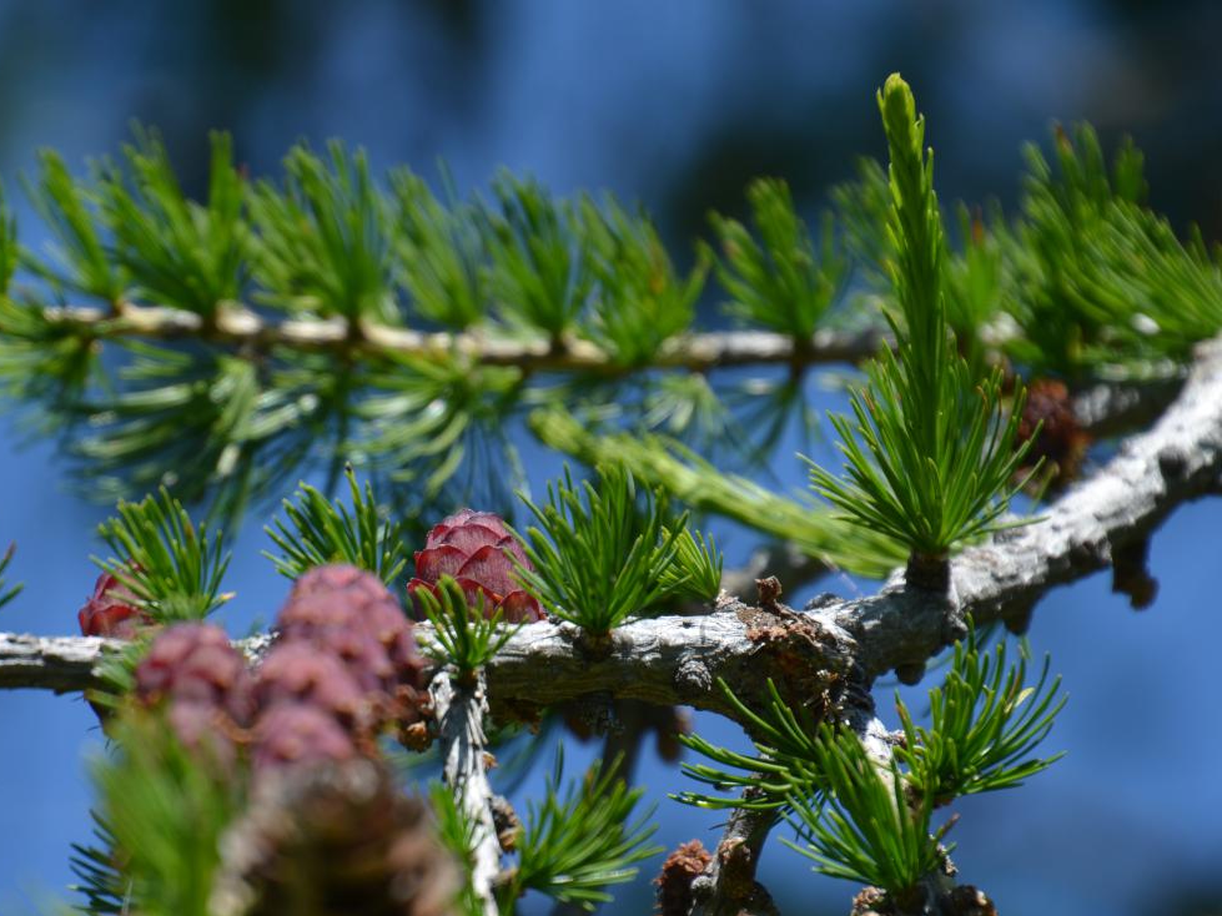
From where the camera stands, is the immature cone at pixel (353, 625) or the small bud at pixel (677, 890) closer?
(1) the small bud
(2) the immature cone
2
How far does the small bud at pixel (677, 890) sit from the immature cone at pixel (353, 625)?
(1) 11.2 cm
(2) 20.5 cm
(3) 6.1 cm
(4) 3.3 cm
3
